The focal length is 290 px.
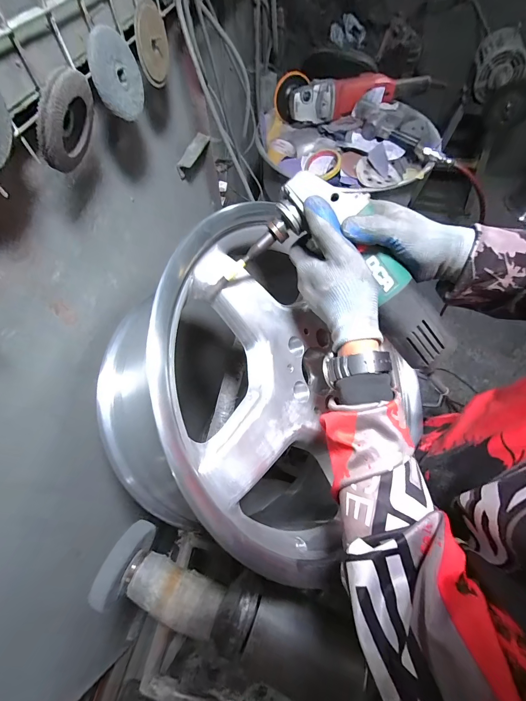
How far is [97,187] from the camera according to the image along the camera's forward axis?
452 millimetres

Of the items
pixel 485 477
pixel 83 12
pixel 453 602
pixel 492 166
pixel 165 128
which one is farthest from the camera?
pixel 492 166

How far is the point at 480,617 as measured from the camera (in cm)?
15.7

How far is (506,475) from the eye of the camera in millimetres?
240

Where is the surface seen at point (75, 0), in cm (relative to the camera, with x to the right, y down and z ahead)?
(-20.0, -37.4, 31.2)

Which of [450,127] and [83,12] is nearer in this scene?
[83,12]

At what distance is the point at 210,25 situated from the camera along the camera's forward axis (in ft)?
1.691

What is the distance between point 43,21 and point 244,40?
2.902 ft

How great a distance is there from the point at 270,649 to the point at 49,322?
543mm

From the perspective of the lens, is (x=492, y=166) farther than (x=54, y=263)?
Yes

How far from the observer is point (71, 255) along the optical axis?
43.8cm

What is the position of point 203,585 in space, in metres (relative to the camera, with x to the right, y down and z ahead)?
(-0.088, 0.351, 0.435)

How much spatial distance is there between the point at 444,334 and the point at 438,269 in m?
0.074

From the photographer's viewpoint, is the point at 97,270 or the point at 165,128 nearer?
the point at 97,270

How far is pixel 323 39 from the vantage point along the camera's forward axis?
1357 mm

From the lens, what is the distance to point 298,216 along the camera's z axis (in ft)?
1.040

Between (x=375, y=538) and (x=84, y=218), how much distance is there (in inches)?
21.62

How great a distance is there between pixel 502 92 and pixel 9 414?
1.797 metres

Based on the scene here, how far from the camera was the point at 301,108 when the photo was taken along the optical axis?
2.596ft

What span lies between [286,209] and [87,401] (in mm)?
471

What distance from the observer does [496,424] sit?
1.017 ft

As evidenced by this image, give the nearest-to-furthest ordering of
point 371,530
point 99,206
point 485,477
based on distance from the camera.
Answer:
point 371,530, point 485,477, point 99,206

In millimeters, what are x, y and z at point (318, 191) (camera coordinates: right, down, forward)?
(57, -163, 299)
